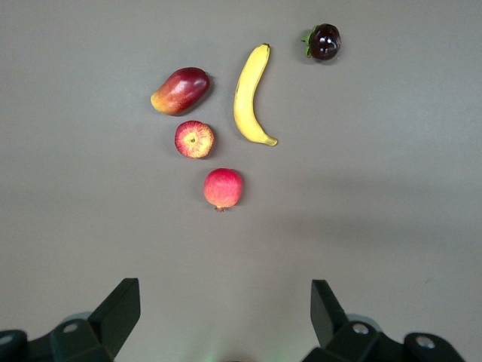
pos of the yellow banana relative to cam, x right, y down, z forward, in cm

[1.4, -10.8, 56.8]

